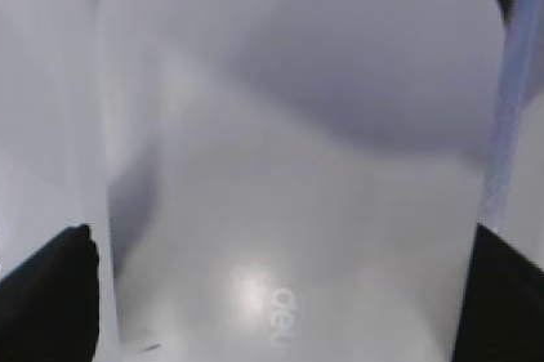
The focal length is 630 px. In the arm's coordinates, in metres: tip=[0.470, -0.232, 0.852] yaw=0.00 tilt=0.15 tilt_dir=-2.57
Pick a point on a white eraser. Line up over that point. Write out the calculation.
White eraser: at (297, 182)
Where the gripper would land: (267, 263)
Error right in the image: about 0.005 m
Error up in the image: about 0.023 m
Image right, in the arm's axes = (cos(yaw), sin(yaw)) = (cos(0.00), sin(0.00)) = (1.000, 0.000)
Image up, in the arm's axes = (-sin(yaw), cos(yaw)) = (0.000, 1.000)
Move = error right * image right + error up * image up = 0.005 * (1.000, 0.000) + 0.023 * (0.000, 1.000) = (0.005, 0.023) m
Target = tip + move = (0.470, -0.232) + (0.005, 0.023) = (0.475, -0.209) m
Distance to move = sqrt(0.005^2 + 0.023^2) = 0.024 m
Lined up already (within 0.02 m)? 0.024 >= 0.02, so no
